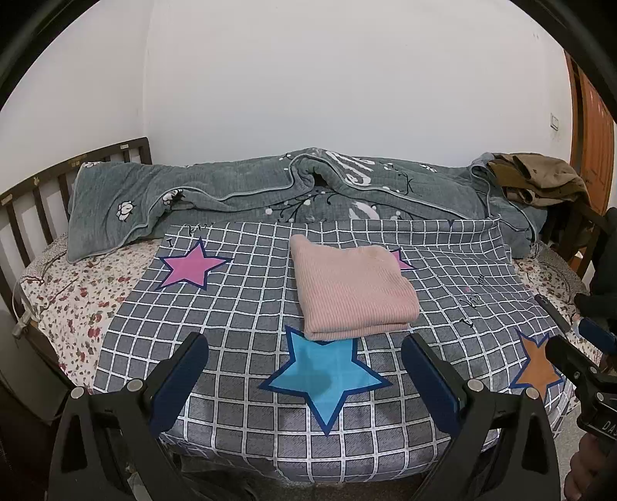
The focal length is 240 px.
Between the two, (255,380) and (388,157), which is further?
(388,157)

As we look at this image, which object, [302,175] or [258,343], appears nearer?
[258,343]

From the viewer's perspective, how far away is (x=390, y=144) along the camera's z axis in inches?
34.40

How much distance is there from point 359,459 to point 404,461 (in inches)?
2.47

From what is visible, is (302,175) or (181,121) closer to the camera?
(302,175)

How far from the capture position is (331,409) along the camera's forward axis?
0.27 meters

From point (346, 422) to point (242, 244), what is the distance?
46.4 centimetres

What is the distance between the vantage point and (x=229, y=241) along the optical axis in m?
0.58

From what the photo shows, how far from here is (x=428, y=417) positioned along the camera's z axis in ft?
0.81

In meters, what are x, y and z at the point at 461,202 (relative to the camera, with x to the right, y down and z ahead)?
(0.502, -0.210, 0.626)

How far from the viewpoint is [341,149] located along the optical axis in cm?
92.0

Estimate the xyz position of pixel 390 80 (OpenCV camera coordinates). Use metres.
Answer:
(0.358, -0.787, 0.718)

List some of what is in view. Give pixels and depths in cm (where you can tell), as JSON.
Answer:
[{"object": "grey-green quilt", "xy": [239, 193], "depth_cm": 63.6}, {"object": "pink ribbed garment", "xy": [352, 283], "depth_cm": 38.4}, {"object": "slatted headboard", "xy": [27, 187]}, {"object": "grey checked sheet", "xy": [239, 308], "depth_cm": 40.2}]

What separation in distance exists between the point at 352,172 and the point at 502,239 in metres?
0.55

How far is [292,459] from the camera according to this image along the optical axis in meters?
0.22

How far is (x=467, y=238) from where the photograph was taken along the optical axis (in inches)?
23.49

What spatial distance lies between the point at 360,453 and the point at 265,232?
1.751 ft

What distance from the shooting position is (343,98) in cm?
79.3
